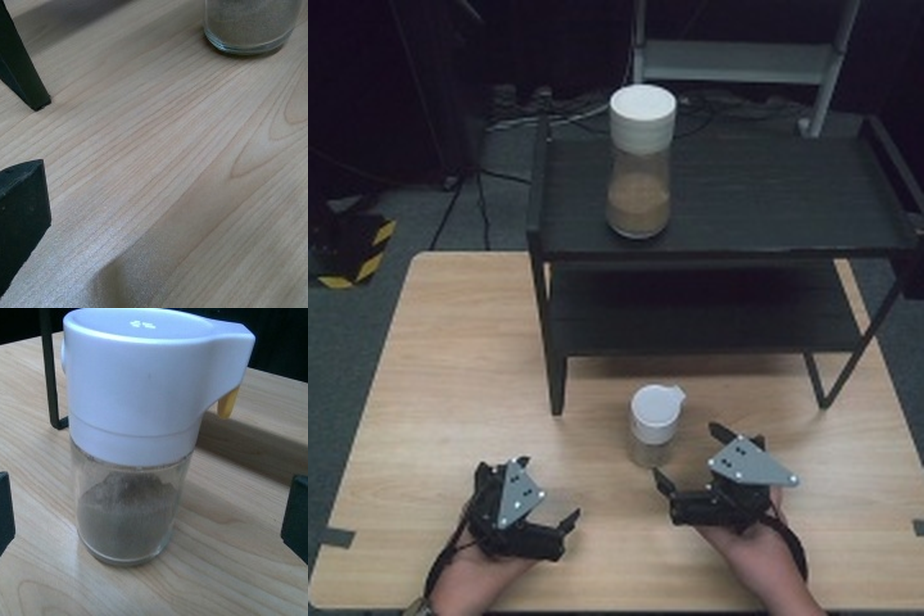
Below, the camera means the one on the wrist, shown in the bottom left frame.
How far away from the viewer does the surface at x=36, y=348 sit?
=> 17.8 inches
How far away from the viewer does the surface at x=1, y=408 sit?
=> 11.8 inches
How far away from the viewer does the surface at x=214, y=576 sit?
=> 7.0 inches
